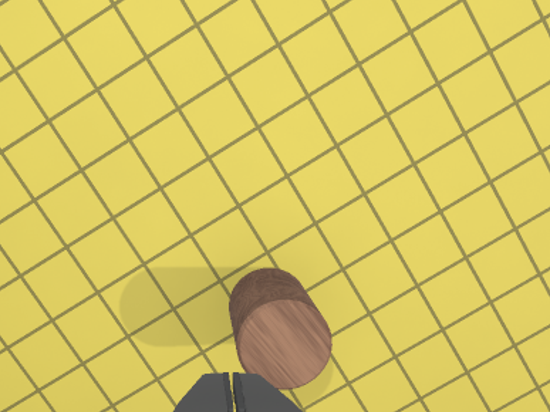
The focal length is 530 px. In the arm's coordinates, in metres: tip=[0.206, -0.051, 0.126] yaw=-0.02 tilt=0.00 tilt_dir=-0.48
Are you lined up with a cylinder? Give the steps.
Cylinder: pixel (279, 328)
Where the gripper would land: (214, 273)
Offset right in the picture ≈ 0.021 m
Offset up in the picture ≈ -0.008 m
Picture right, in the arm's axes = (cos(yaw), sin(yaw)) = (cos(-0.02), sin(-0.02)) = (1.000, -0.020)
Picture up, in the arm's axes = (-sin(yaw), cos(yaw)) = (0.020, 1.000)
Move = offset right · picture right + offset up · picture up = 0.021 · (1.000, -0.020) + (-0.008) · (0.020, 1.000) = (0.021, -0.008) m
Goal = tip + move = (0.206, -0.051) + (0.021, -0.008) = (0.227, -0.059) m
Length of the move = √(0.021² + (-0.008)²) = 0.022 m
Lined up (within 0.02 m)? 0.022 ≥ 0.02, so no
